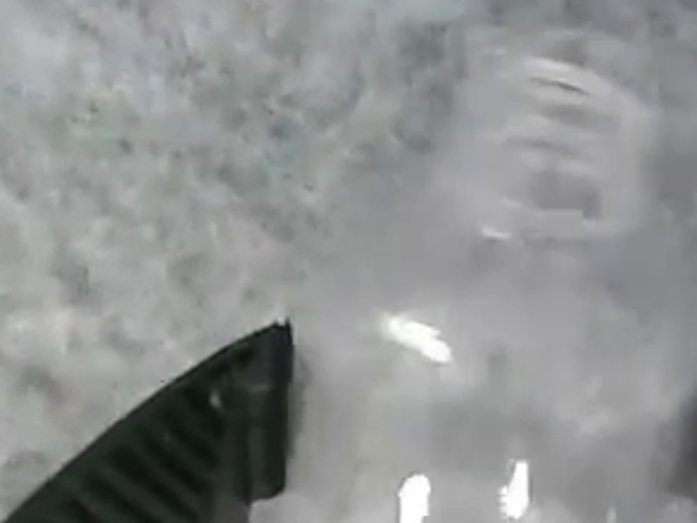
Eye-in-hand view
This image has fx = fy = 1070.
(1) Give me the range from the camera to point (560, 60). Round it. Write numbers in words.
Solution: Five inches.
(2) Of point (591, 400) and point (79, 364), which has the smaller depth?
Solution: Point (591, 400).
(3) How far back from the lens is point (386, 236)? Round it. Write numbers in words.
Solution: Five inches.
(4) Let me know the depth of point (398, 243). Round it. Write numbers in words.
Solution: Five inches.
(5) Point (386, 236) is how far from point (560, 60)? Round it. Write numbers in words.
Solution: One inch.
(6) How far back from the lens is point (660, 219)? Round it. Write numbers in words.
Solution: Five inches.
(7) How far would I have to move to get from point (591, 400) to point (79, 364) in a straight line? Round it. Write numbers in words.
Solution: Three inches.
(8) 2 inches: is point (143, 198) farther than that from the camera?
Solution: Yes.
